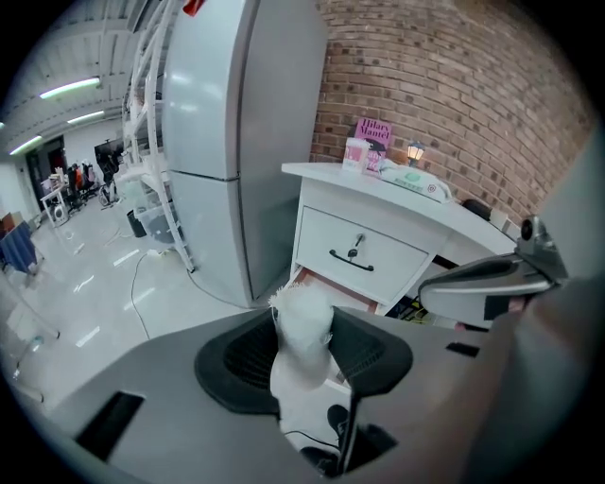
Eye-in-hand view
The black handle seen at (353, 264) lies at roughly 0.322 m from the camera.
Looking through the camera, pixel (209, 206) is about 0.413 m away.
Pixel (260, 180) has a depth from the camera of 0.449 m.
The distance from the camera to pixel (241, 139) comes out to 0.315 m.
Measured from the camera, pixel (198, 211) is 0.462 m away.
The distance between the lens and pixel (423, 222) is 0.218 m.
From pixel (198, 211) to pixel (364, 300) it is 0.700 m.
